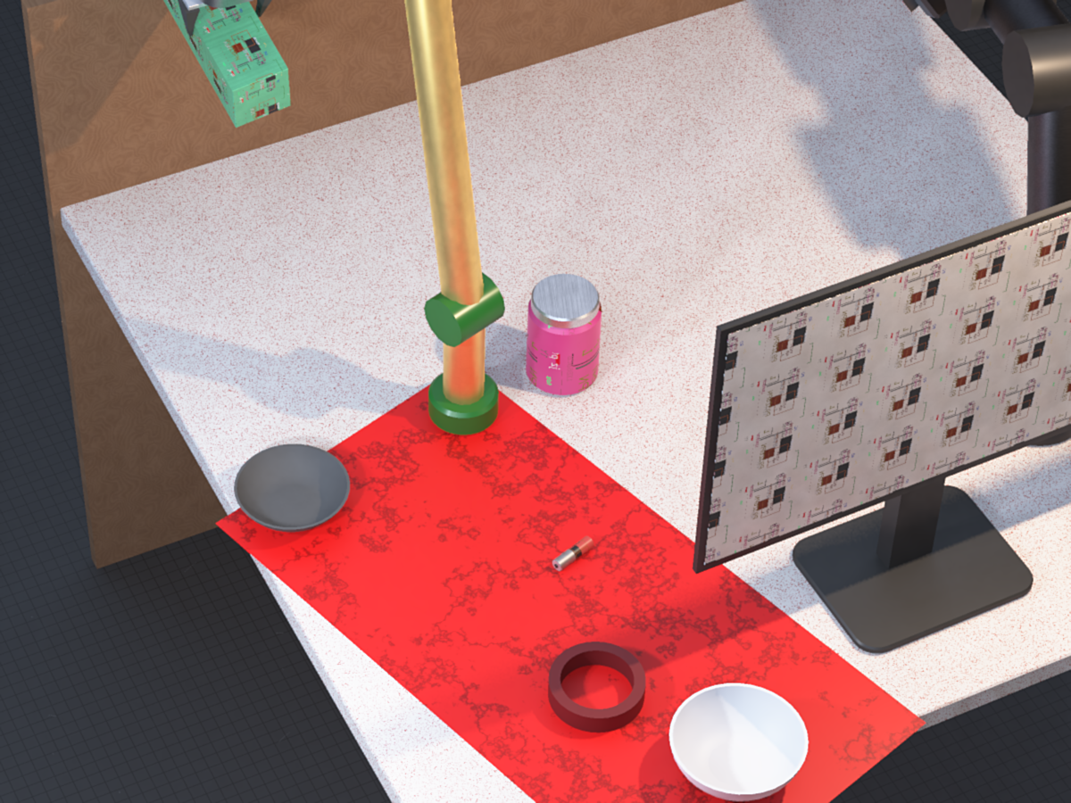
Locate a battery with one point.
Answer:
(573, 553)

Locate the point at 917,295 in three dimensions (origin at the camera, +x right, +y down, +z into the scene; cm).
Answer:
(36.6, -10.1, 280.4)

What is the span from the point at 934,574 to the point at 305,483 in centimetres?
68.6

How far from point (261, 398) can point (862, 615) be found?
2.368 feet

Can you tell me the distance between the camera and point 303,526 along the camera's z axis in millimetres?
3120

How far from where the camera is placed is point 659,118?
11.957 ft

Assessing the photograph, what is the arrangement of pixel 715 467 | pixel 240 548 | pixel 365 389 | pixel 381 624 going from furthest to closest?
pixel 240 548 > pixel 365 389 > pixel 381 624 > pixel 715 467

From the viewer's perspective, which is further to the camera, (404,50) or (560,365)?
(404,50)

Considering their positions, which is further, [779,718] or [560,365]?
[560,365]

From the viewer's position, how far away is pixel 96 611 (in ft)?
12.861

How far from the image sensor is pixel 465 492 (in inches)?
126.11

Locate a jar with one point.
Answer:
(563, 335)

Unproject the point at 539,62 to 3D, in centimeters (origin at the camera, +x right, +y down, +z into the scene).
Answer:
(0.5, -43.0, 371.1)

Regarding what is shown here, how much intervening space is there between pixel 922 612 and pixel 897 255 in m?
0.559

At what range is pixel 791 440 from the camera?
286.5 cm

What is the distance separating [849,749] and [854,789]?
79.5cm

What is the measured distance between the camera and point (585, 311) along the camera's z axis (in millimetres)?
3229

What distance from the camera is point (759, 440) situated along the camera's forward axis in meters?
2.839

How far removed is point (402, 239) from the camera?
348.0 centimetres
